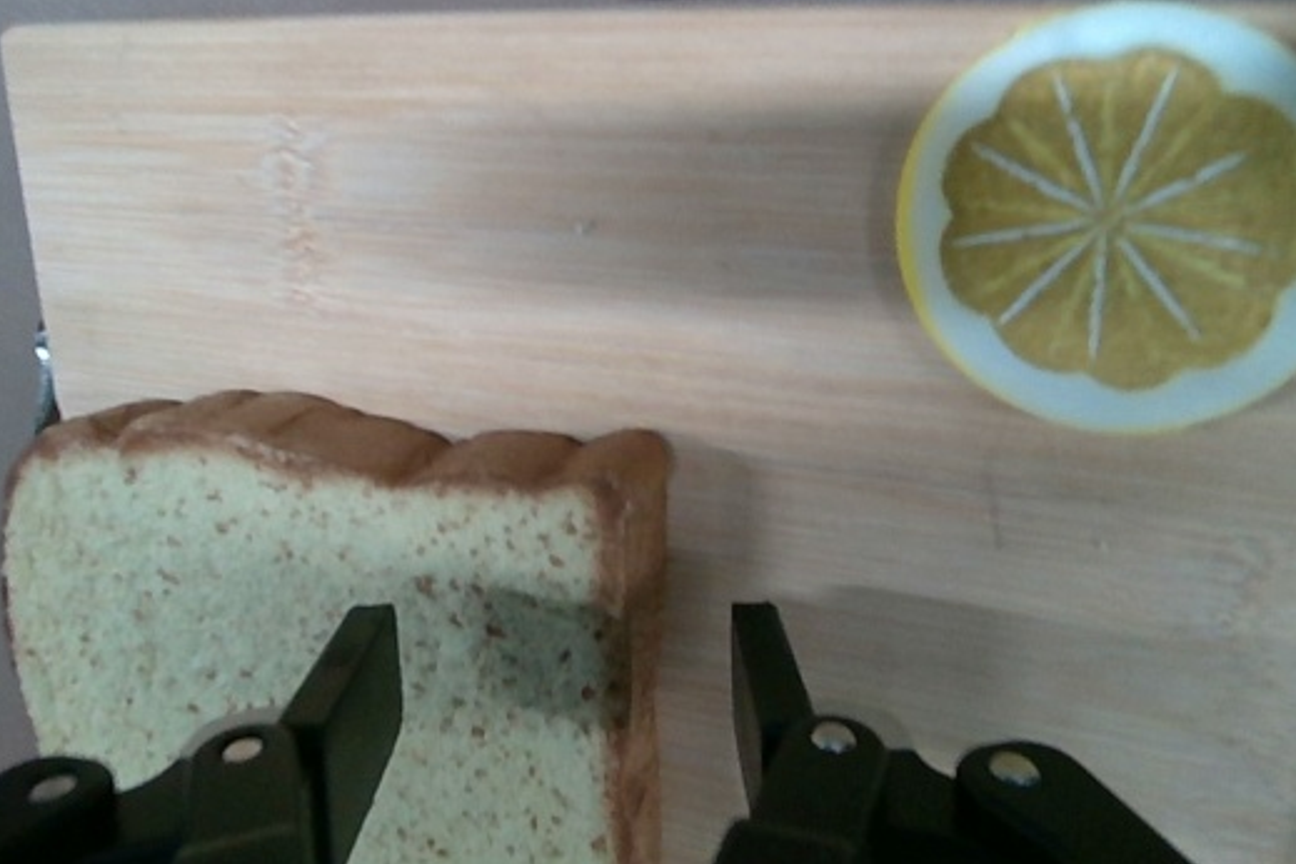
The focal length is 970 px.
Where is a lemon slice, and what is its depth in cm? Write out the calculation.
Position in the image: (1139, 188)
Opposite edges: (1137, 3), (1137, 430)
Size in pixels = 430 - 3 = 427 px
Physical size ≈ 5.8 cm
Distance = focal length × physical size / size in pixels = 970 × 5.8 / 427 = 13.2 cm
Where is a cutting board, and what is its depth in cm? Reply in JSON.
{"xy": [585, 225], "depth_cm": 16.0}
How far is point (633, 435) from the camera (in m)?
0.164
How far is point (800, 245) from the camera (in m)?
0.149
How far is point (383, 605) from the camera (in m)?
0.158
